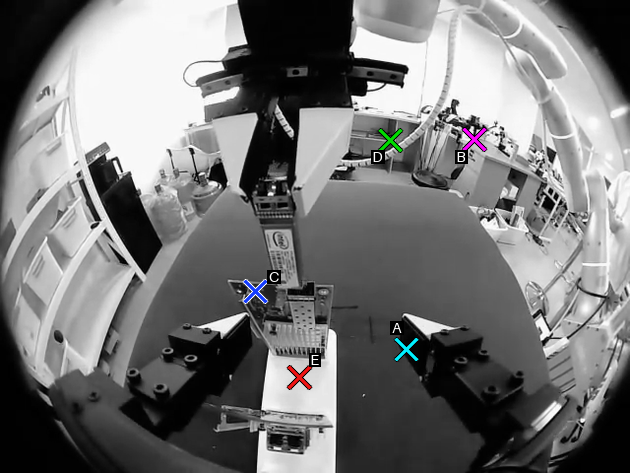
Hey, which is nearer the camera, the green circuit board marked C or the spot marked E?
green circuit board marked C
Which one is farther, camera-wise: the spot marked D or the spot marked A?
spot marked D
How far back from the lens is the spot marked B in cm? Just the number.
162.6
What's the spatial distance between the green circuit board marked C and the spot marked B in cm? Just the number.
253.6
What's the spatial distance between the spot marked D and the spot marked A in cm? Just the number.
256.0
